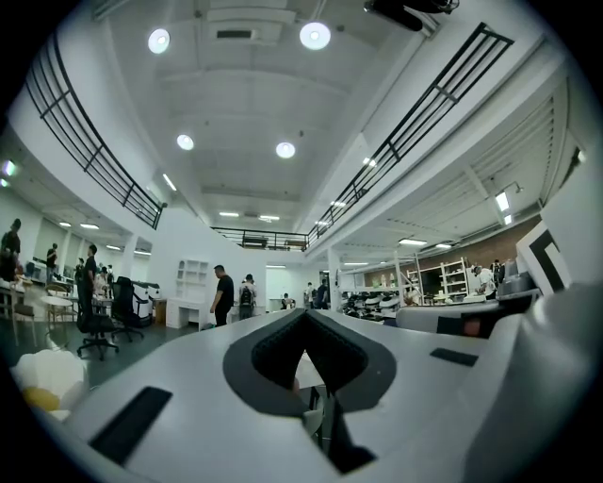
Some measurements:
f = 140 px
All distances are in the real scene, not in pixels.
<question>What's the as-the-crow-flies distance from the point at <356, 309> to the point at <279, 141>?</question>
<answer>~5.32 m</answer>
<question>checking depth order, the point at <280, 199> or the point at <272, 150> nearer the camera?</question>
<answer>the point at <272, 150></answer>
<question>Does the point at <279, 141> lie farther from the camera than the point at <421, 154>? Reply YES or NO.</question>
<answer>YES</answer>
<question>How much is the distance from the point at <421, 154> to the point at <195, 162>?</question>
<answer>~6.57 m</answer>
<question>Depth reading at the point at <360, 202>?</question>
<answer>~2.75 m</answer>
